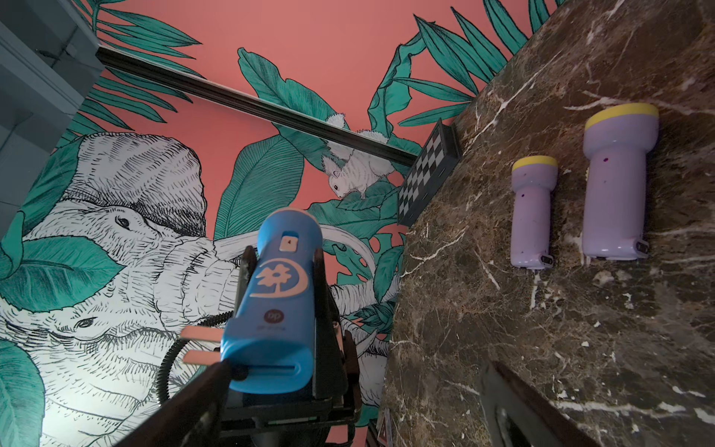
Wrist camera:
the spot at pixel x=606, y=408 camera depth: 20.6 centimetres.
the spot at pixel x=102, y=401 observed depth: 55.4 centimetres.
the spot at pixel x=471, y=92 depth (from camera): 56.1 centimetres.
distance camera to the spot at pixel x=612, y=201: 20.9 centimetres.
